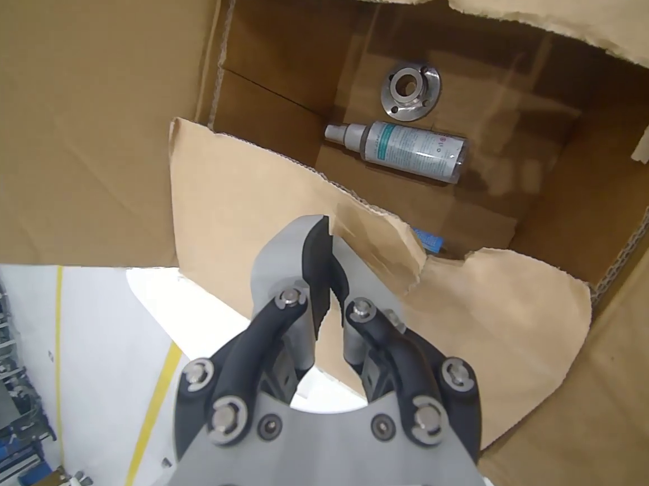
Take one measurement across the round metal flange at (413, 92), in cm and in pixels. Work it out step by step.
True size: about 5.5 cm
Edges: (381, 89), (439, 96)
Size in the image = sqrt((439 - 381)^2 + (96 - 89)^2) = 58 px
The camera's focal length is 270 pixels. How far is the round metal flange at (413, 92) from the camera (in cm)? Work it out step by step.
Distance = focal length * true size / size in the image = 270 * 5.5 / 58 = 25.6 cm
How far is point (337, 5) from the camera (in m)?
0.218
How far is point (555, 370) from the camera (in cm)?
10.6
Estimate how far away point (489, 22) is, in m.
0.217
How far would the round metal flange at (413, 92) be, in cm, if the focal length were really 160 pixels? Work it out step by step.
Distance = focal length * true size / size in the image = 160 * 5.5 / 58 = 15.2 cm
